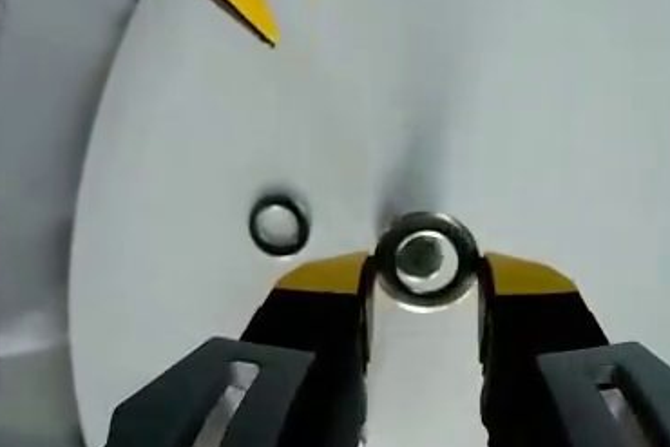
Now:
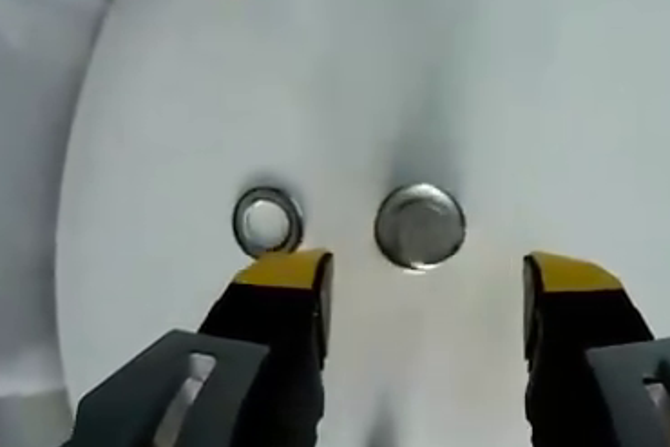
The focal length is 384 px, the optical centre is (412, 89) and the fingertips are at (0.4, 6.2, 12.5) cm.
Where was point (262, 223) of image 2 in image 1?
[276, 226]
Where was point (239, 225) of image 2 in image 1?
[256, 227]
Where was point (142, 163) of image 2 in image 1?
[163, 164]
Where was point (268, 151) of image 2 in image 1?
[283, 164]
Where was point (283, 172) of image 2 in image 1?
[295, 182]
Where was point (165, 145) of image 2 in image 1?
[187, 150]
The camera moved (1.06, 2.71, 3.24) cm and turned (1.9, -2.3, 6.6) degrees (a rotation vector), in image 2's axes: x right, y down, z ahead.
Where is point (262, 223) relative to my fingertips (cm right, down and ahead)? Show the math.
Same point in image 1: (276, 226)
Lens distortion: noticeable, but triangulation still works here
With the camera's turn undone = (276, 226) rotated by (-1.9, 2.3, -6.6) degrees = (309, 253)
Disparity in x = 309 − 262 = 47 px
Pixels from centre = 309 − 412 = -103 px
Depth = (focal length × move right − pixels from centre × move ahead) / disparity = (384 × 1.06 − (-103) × 3.24) / 47 = (407.04 − (-333.72)) / 47 = 740.76 / 47 = 15.8 cm
Right of the camera ≈ -6.9 cm
Down from the camera ≈ 6.2 cm
From the fingertips = (right, down, depth) − fingertips = (-6.9, 6.2, 15.8) − (0.4, 6.2, 12.5) = (-7.3, 0.0, 3.3) cm
Is that point where the fingertips would close? no
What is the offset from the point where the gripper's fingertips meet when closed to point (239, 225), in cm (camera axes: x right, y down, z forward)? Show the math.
Same point in image 1: (256, 227)
Lens distortion: noticeable, but triangulation still works here
With the camera's turn undone = (256, 227) rotated by (-1.9, 2.3, -6.6) degrees = (289, 256)
Disparity in x = 289 − 239 = 50 px
Pixels from centre = 289 − 412 = -123 px
Depth = (focal length × move right − pixels from centre × move ahead) / disparity = (384 × 1.06 − (-123) × 3.24) / 50 = (407.04 − (-398.52)) / 50 = 805.56 / 50 = 16.1 cm
Right of the camera ≈ -8.2 cm
Down from the camera ≈ 6.5 cm
From the fingertips = (right, down, depth) − fingertips = (-8.2, 6.5, 16.1) − (0.4, 6.2, 12.5) = (-8.6, 0.3, 3.6) cm
Is that point where the fingertips would close? no
